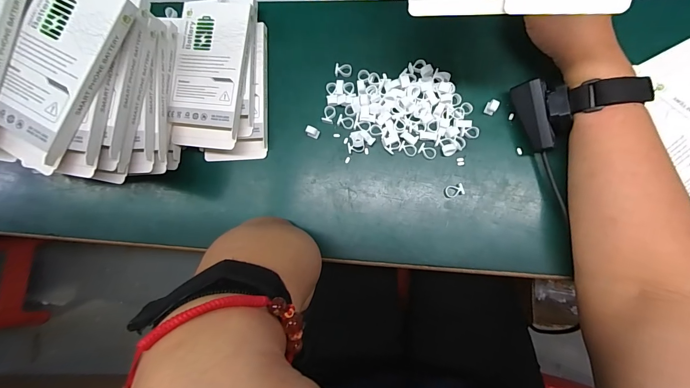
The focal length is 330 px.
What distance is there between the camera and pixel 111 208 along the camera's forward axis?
39.3 cm

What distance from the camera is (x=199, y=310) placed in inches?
5.00

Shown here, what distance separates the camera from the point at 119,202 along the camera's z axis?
38.5 cm

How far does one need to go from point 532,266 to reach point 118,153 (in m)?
0.400

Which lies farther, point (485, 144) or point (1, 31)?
point (485, 144)

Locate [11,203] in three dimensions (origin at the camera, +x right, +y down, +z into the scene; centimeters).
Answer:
(-41.1, 1.1, 40.4)

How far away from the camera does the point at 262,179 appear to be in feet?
1.212

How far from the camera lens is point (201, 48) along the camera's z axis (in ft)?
1.129

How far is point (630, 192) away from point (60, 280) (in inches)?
59.49

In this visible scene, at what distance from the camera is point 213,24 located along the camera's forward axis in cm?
34.2

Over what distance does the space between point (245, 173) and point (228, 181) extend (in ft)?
0.079

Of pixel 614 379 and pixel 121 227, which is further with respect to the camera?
pixel 121 227

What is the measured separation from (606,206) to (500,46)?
0.640ft

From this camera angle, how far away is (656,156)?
271 millimetres

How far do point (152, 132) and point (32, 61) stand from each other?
0.305 feet

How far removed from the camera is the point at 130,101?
28.5 centimetres

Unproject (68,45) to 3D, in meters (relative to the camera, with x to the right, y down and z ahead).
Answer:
(-0.211, -0.114, 0.250)

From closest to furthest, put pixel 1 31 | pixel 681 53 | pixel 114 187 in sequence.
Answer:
pixel 1 31, pixel 681 53, pixel 114 187

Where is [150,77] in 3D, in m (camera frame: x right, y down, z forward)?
(-0.182, -0.109, 0.306)

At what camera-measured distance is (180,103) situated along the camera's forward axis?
338 mm

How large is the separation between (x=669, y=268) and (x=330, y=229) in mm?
286

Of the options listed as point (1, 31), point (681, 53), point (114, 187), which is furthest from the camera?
point (114, 187)
